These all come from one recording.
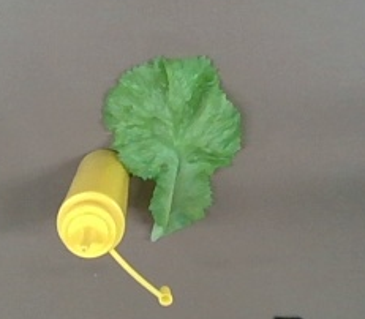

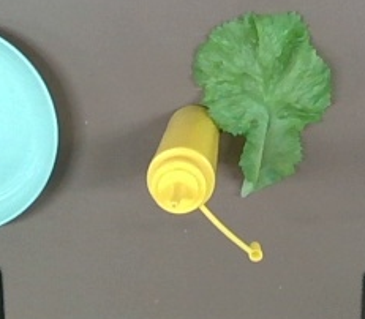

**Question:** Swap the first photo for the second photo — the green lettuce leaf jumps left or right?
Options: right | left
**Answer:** right

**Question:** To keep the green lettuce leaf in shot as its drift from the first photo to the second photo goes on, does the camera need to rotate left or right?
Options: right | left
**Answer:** right

